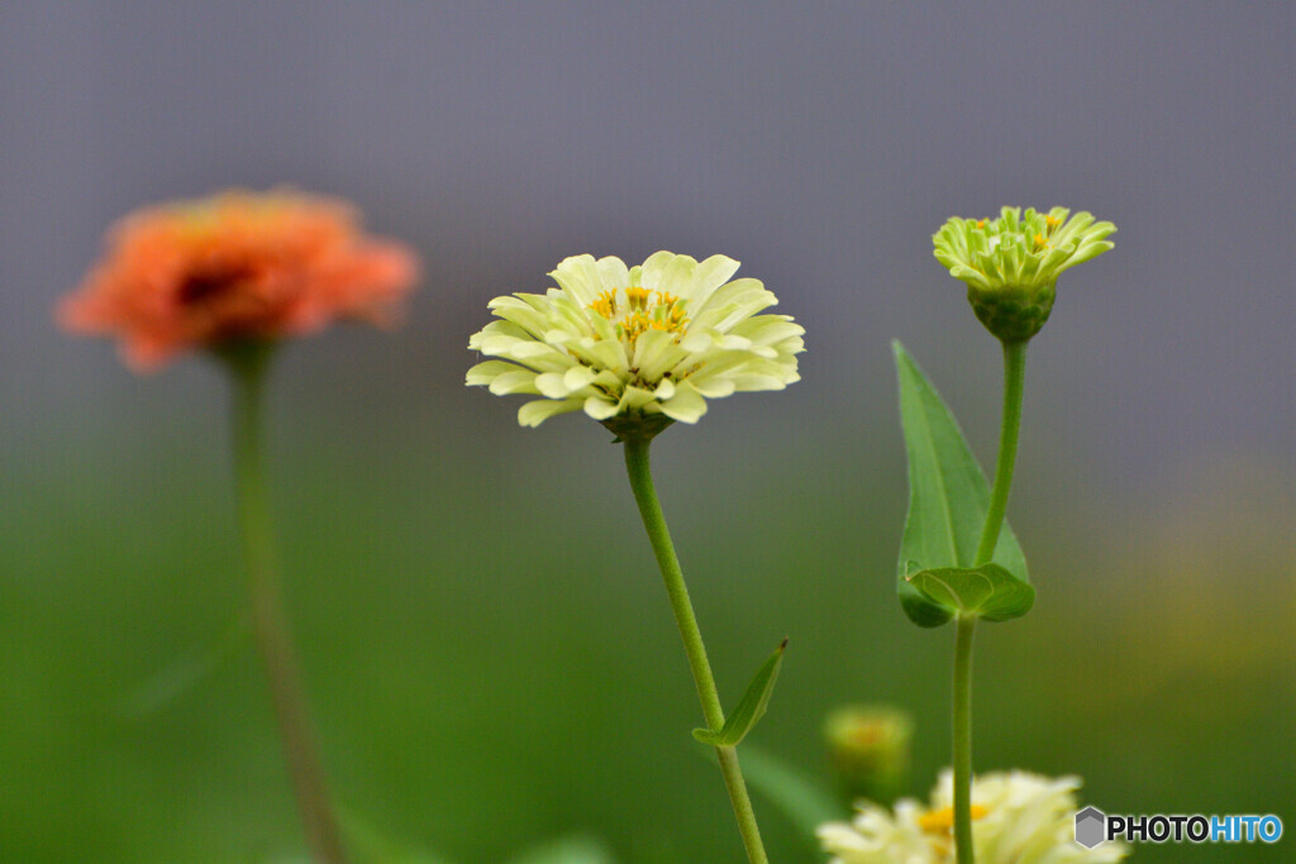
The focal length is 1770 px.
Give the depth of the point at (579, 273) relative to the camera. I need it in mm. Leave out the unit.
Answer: 308
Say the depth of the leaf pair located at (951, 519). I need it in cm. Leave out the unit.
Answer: 32.8
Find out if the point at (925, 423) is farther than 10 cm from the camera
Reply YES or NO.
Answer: YES
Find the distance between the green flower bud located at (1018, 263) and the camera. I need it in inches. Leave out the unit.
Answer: 11.9
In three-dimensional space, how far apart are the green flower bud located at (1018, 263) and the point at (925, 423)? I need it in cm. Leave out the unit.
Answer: 4.3
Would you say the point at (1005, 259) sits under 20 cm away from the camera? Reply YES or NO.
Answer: NO
